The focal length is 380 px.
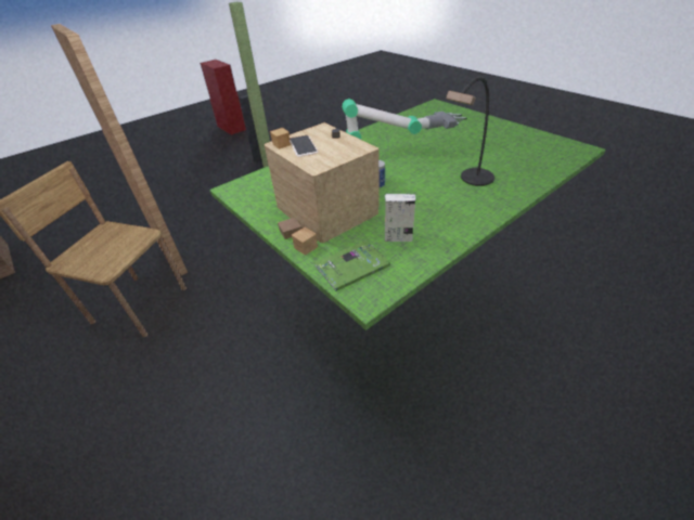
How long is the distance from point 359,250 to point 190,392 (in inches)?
48.15

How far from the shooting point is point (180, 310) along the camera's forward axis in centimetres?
230.7

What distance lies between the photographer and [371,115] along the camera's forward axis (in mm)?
1643

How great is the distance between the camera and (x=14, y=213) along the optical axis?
69.79 inches

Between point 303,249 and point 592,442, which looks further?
point 592,442

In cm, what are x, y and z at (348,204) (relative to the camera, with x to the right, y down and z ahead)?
(0.6, -20.1, 136.4)

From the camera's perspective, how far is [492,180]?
5.316 ft

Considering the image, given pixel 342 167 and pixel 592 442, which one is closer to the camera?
pixel 342 167

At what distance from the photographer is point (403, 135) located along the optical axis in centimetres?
203.3

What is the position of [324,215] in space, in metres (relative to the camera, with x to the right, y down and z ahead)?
(-0.077, -0.157, 1.315)

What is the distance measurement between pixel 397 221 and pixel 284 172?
0.440 m

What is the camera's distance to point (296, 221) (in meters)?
1.431

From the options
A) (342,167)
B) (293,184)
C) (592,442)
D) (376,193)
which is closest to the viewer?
(342,167)

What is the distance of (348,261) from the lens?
1.278m

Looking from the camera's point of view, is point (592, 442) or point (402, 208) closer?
point (402, 208)

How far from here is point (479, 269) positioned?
2.442m

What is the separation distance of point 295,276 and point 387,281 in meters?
1.340

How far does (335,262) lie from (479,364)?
43.22 inches

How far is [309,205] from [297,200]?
0.084m

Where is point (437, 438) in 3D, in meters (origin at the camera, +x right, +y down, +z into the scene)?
(0.398, 0.785, 1.664)

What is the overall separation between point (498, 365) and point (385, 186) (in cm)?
107.6

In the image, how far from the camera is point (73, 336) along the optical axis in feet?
7.212

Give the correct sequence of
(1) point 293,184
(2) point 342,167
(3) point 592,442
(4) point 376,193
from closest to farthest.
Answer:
(2) point 342,167, (1) point 293,184, (4) point 376,193, (3) point 592,442
